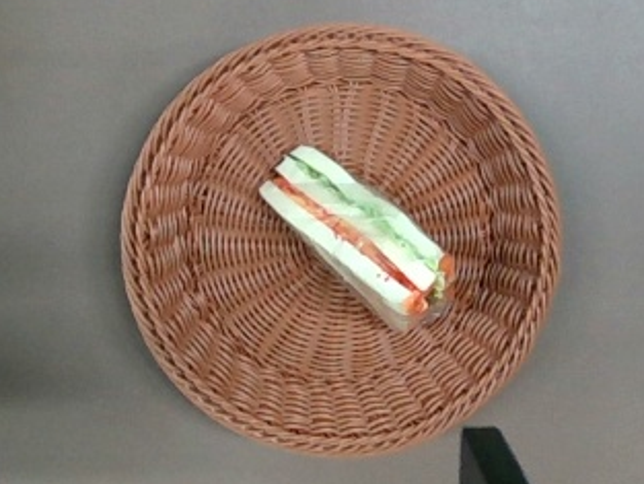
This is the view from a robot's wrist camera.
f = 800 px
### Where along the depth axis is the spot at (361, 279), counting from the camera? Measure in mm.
493

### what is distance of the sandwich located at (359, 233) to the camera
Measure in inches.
19.5

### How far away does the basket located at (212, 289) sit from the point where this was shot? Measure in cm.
58.0

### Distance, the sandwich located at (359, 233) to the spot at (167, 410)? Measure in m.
0.222

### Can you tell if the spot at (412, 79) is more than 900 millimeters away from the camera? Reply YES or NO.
NO

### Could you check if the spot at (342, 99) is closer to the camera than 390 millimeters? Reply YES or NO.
NO

